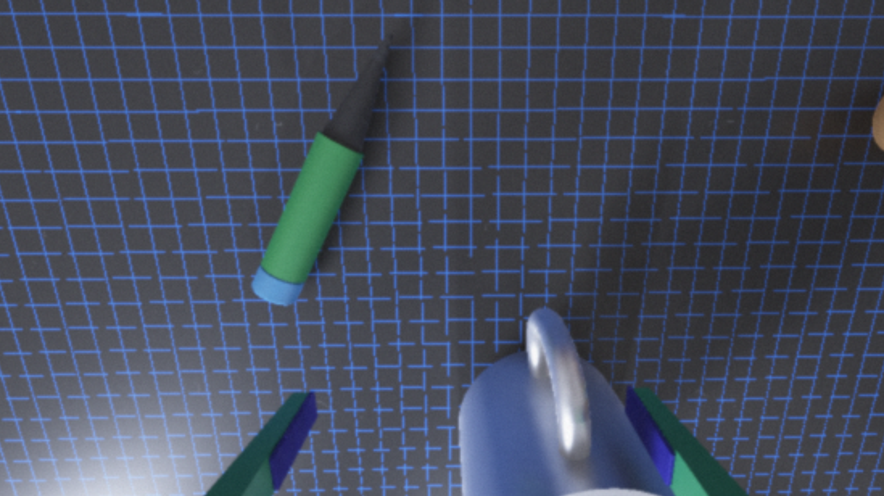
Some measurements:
lateral correction for the marker = left
the mug side relative to gripper (left/right) = right
the surface at 33,181 sideways distance from gripper = left by 7 inches
fingertip plane to the surface at 245,13 = 2 inches
the surface at 52,169 offset from gripper (L/R) = left by 7 inches
the surface at 245,13 alignment move from the tool axis = left by 3 inches, up by 5 inches
